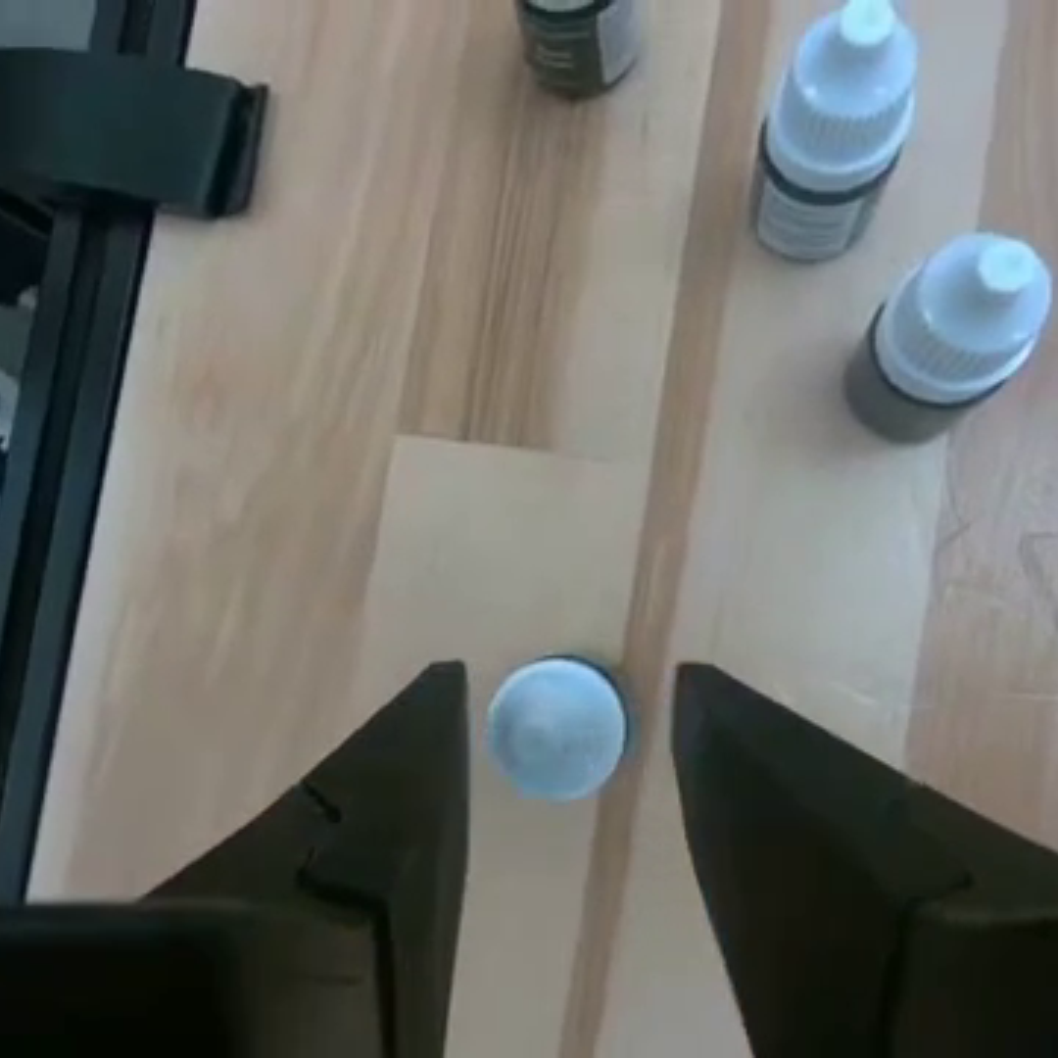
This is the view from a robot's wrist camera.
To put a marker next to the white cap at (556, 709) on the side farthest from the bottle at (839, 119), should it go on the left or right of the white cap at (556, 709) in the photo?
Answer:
left
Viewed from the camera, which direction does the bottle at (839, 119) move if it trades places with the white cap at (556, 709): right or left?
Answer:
left
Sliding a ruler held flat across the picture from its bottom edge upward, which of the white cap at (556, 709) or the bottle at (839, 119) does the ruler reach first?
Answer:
the white cap
